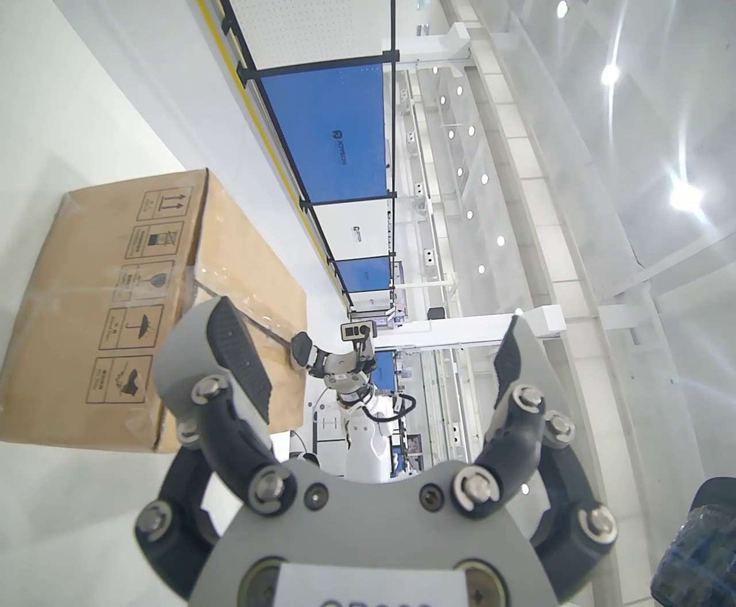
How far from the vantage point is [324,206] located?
11.049 ft

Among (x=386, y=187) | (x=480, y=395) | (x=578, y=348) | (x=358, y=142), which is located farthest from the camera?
(x=480, y=395)

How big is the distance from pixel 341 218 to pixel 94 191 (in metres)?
3.501

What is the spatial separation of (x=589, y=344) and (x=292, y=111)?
20.844 feet

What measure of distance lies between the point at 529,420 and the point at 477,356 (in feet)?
24.841

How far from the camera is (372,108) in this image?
2275mm

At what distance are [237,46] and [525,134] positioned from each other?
21.643ft

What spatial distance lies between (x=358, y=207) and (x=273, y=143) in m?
1.201

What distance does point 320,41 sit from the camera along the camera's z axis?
5.888 ft

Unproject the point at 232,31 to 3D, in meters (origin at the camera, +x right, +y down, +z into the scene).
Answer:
(-1.004, -1.899, 1.777)

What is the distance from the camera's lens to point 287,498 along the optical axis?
0.191 feet

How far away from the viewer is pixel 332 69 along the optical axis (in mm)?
1972

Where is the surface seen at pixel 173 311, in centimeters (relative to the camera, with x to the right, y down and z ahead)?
(-15.1, 0.6, 20.0)

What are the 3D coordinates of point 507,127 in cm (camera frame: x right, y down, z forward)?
(304.3, -406.5, 618.4)

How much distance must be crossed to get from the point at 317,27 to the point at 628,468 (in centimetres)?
729.0

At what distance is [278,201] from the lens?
262.6 centimetres

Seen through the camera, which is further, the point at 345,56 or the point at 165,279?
the point at 345,56

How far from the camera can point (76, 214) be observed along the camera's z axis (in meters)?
0.240

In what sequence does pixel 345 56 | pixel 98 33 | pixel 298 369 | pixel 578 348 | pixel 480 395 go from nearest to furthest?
pixel 298 369, pixel 98 33, pixel 345 56, pixel 578 348, pixel 480 395

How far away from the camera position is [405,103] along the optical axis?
275.79 inches

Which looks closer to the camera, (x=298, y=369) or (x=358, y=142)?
(x=298, y=369)

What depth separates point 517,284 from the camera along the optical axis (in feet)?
21.809

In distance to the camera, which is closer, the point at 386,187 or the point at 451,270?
the point at 386,187
